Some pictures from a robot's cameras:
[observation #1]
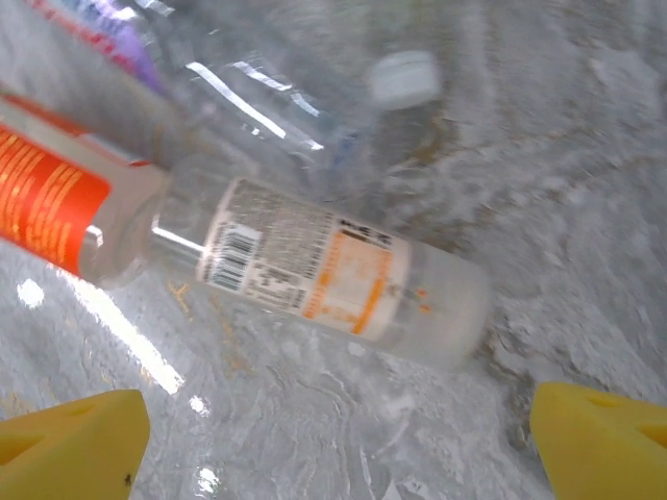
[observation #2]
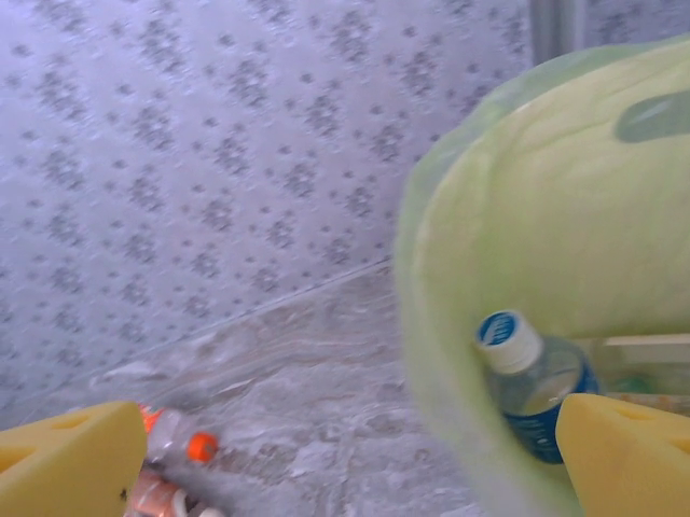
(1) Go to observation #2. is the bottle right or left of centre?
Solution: right
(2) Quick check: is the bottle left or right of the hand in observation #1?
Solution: left
